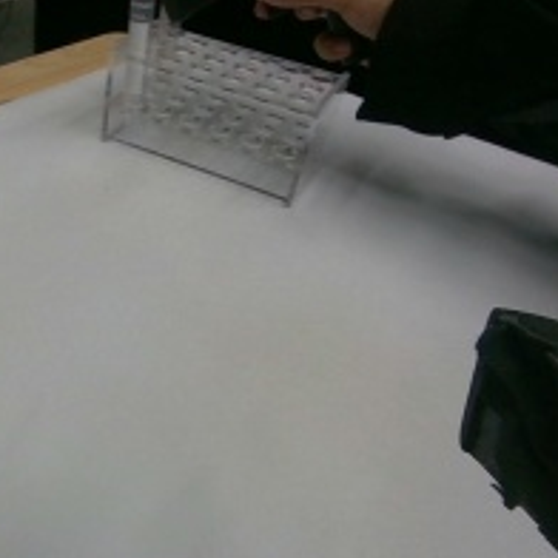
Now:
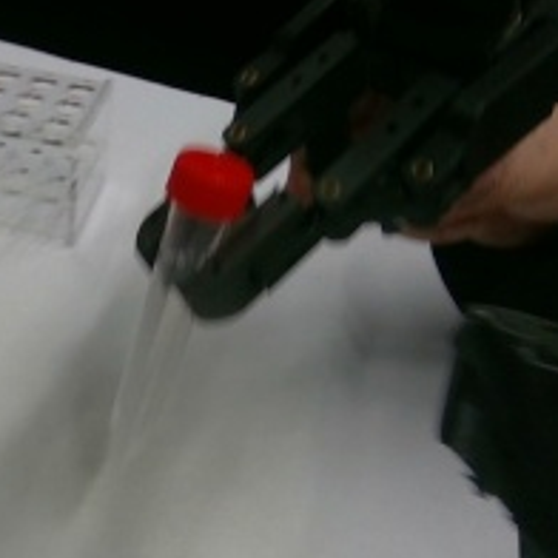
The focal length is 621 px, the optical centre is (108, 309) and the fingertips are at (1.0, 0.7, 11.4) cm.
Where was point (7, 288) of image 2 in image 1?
[230, 227]
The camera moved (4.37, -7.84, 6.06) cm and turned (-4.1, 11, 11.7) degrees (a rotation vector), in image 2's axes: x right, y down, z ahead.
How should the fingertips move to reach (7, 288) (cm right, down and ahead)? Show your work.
In image 1: (230, 227)
Lens distortion: small
Corrected for the turn = (230, 227) rotated by (4.1, -11, -11.7) degrees = (87, 172)
Shift in y = 172 - 288 = -116 px
Pixels from centre = 172 - 309 = -137 px
Depth = (focal length × move down - pixels from centre × move ahead) / shift = (621 × (-7.84) - (-137) × 6.06) / (-116) = (-4868.64 - (-830.22)) / (-116) = -4038.42 / (-116) = 34.8 cm
Right of the camera = (x - centre x) × depth / focal length = (7 - 108) × 34.8 / 621 = -5.7 cm
Down from the camera = (y - centre y) × depth / focal length = (288 - 309) × 34.8 / 621 = -1.2 cm
From the fingertips = (right, down, depth) - fingertips = (-5.7, -1.2, 34.8) - (1.0, 0.7, 11.4) = (-6.7, -1.9, 23.4) cm
Between the fingers? no
